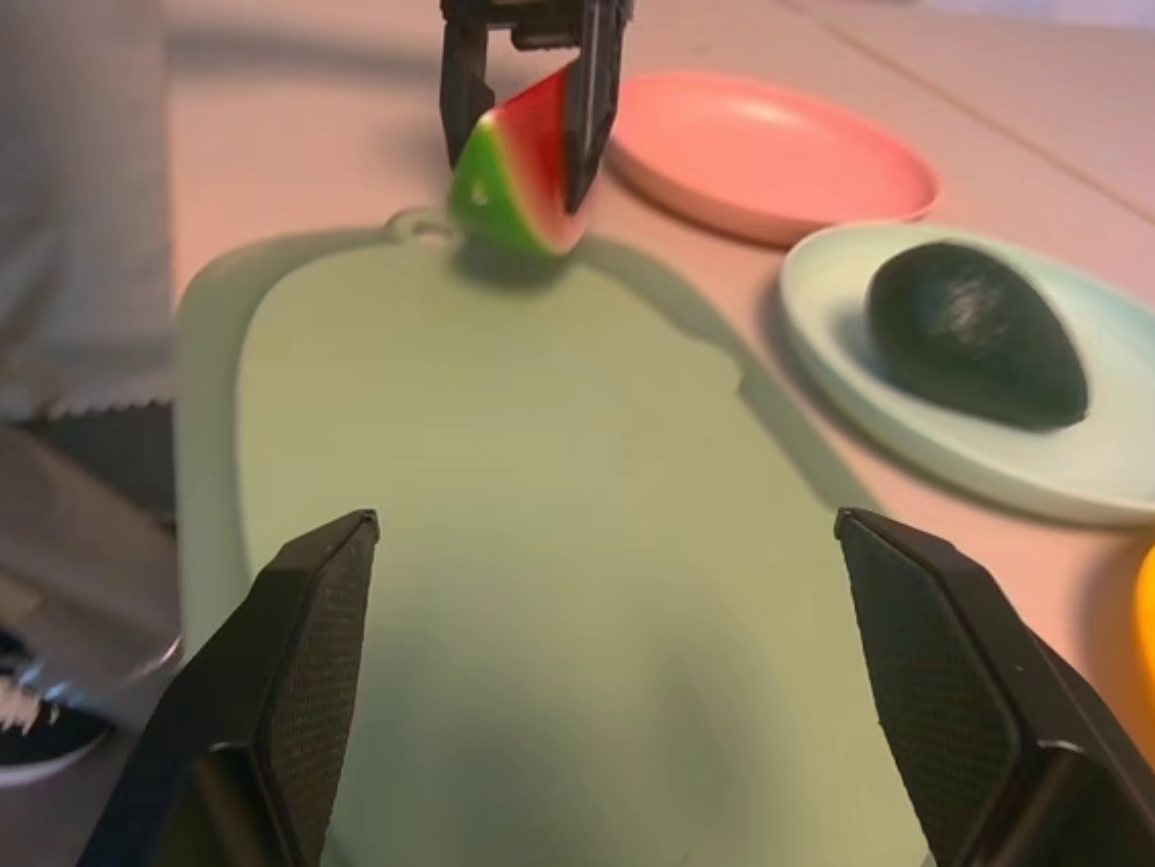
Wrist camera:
**To push the avocado seen at (972, 338) closer to the watermelon wedge seen at (507, 178), which way in the camera image should the gripper shove it, left or right?**
left

**In pixel coordinates, is x of the avocado seen at (972, 338) minus x of the watermelon wedge seen at (507, 178) positive or negative?**
positive

**If y counts upward from the bottom of the image, does min(y of the avocado seen at (972, 338), y of the watermelon wedge seen at (507, 178)) equal the y of the avocado seen at (972, 338)?**
yes

